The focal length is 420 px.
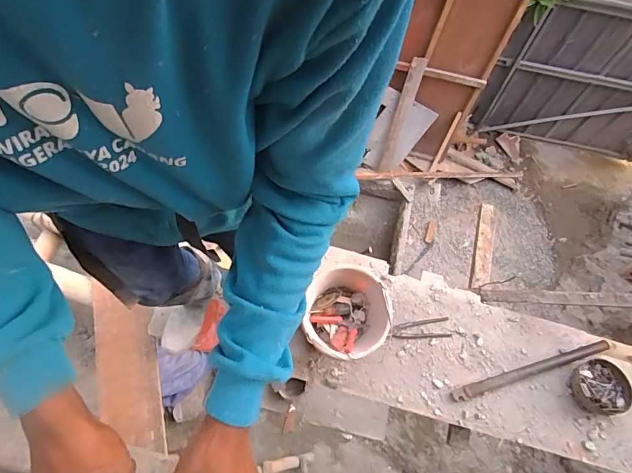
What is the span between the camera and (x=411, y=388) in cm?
120.5

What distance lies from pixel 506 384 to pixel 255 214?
1.092 meters

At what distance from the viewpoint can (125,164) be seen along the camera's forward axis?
0.289m

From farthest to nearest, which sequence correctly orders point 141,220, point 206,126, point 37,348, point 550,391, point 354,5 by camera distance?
1. point 550,391
2. point 141,220
3. point 37,348
4. point 206,126
5. point 354,5

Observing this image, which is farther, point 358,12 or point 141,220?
point 141,220

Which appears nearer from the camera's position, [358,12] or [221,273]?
[358,12]

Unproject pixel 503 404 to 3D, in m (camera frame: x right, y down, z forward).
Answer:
(0.514, 0.455, 1.187)

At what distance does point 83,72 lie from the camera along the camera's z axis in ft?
0.661

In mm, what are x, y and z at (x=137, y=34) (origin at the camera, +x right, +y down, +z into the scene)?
(-81, -92, 187)

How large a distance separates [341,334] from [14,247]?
92.1 cm

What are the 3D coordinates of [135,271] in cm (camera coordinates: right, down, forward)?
(-28.8, 5.5, 69.2)

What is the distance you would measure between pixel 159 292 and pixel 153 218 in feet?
1.000

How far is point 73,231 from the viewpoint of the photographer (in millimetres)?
567

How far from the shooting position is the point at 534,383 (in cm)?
120.9

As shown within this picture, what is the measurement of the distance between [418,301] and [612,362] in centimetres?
54.8

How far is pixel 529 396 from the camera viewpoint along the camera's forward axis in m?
1.202

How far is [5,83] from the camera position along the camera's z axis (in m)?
0.206

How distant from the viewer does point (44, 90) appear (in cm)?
21.2

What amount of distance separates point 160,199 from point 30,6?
0.198 m

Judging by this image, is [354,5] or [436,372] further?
[436,372]

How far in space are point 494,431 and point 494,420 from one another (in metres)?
0.028

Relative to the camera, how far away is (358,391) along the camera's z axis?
1208 millimetres

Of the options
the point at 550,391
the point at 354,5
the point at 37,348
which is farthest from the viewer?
the point at 550,391
